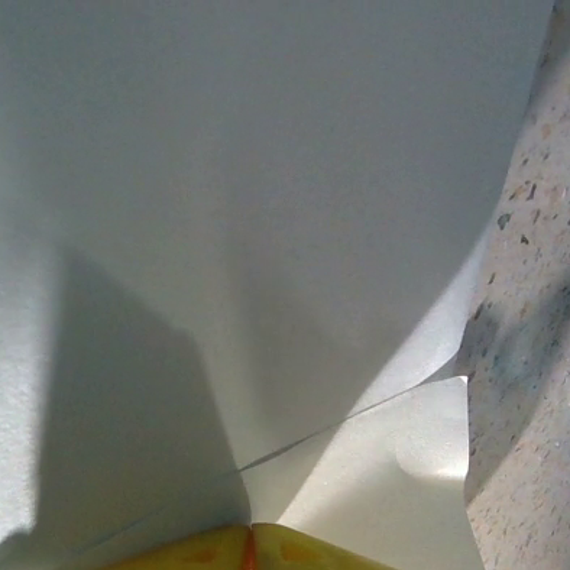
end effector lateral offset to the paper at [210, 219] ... Left by 4 mm
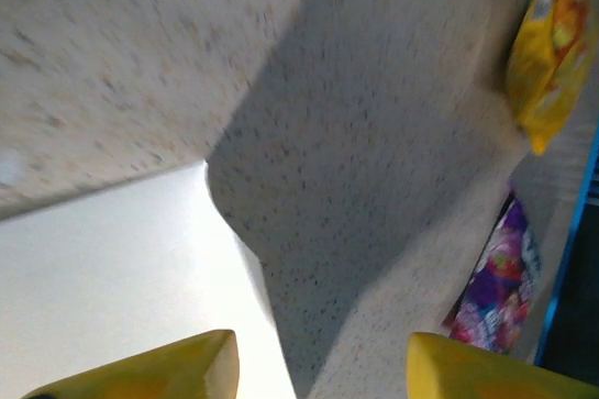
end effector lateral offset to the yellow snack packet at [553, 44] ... Right by 163 mm
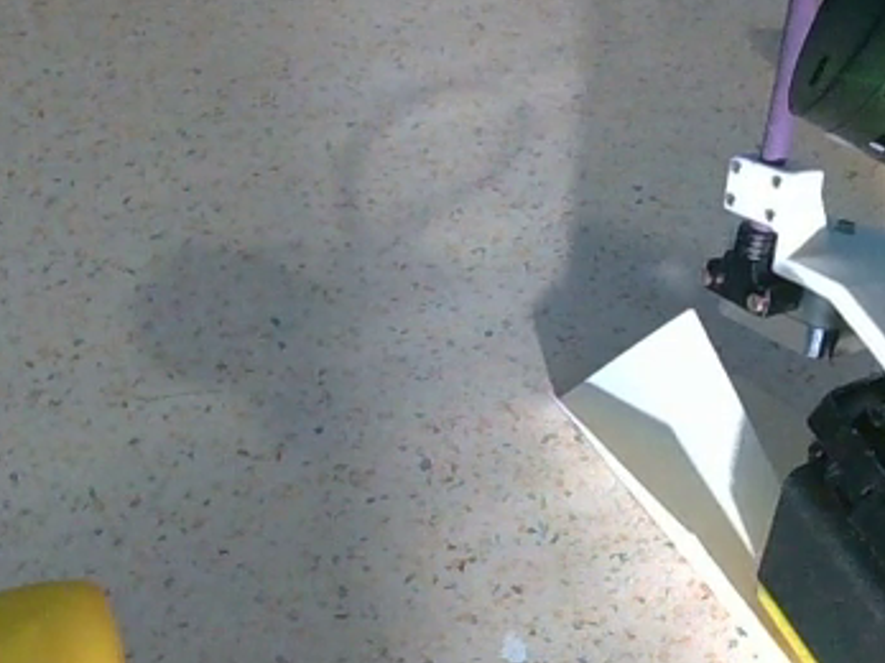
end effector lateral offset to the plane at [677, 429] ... Right by 24 mm
